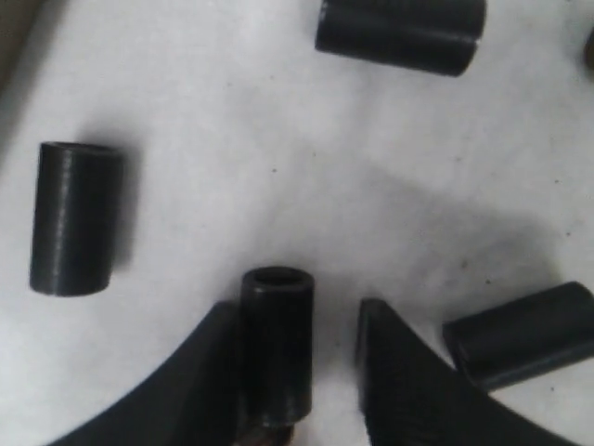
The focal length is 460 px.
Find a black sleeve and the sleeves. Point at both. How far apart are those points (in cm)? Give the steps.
Black sleeve: at (277, 347), depth ~ 10.4 cm
Sleeves: at (76, 217), depth ~ 10.0 cm
Gap in the image plane ~ 5.2 cm
Depth gap = 10.4 - 10.0 = 0.4 cm
Distance = sqrt(gap in the image plane**2 + depth gap**2) = sqrt(5.2**2 + 0.4**2) = 5.2 cm
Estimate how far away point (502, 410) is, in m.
0.070
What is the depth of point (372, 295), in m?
0.122
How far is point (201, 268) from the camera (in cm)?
12.1
